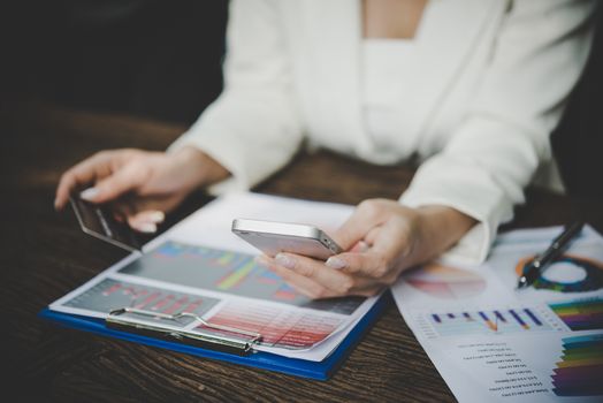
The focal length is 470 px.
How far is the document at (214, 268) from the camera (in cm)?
48.9
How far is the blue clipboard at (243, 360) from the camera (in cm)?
41.1
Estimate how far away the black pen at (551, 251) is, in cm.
53.2
